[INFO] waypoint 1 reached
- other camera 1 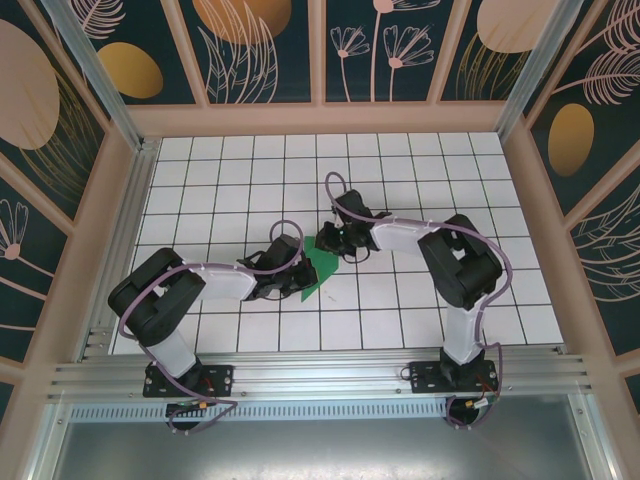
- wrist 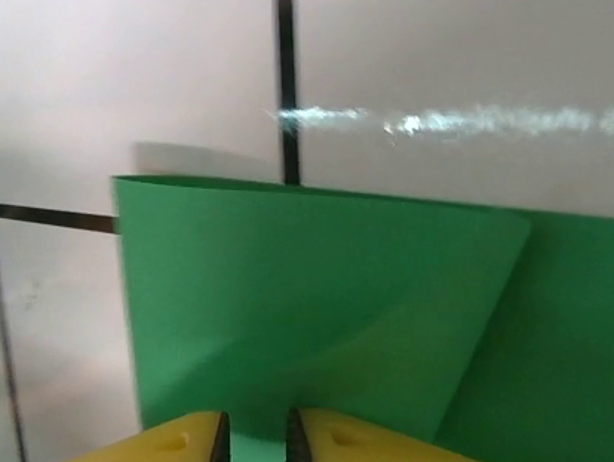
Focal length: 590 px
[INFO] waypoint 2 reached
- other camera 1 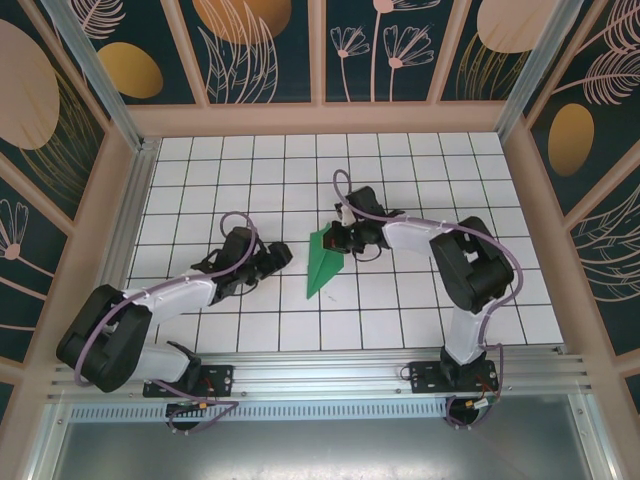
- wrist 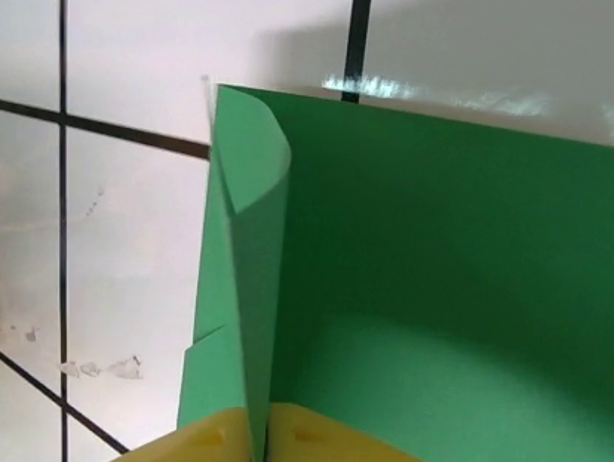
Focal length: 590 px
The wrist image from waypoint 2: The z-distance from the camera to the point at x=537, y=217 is 0.10 metres.
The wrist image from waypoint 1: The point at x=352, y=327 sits 0.10 metres from the camera.
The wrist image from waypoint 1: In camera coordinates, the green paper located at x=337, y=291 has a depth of 0.10 metres.
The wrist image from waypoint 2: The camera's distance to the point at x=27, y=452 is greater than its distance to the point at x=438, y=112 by 0.12 metres.
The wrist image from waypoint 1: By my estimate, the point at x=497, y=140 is 0.08 metres from the camera.
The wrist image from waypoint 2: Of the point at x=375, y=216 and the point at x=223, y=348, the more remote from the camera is the point at x=223, y=348.
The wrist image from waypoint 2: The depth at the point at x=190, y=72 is 0.14 metres.
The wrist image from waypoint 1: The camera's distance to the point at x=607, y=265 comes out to 0.08 metres.
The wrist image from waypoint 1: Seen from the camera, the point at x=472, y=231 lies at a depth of 0.08 metres.
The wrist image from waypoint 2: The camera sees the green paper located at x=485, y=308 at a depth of 0.10 metres.
